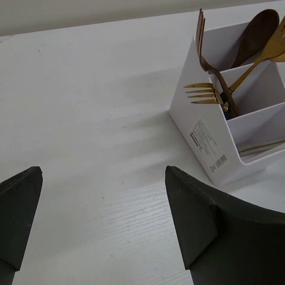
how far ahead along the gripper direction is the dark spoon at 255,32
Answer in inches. about 7.8 inches
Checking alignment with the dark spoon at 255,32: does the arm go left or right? right
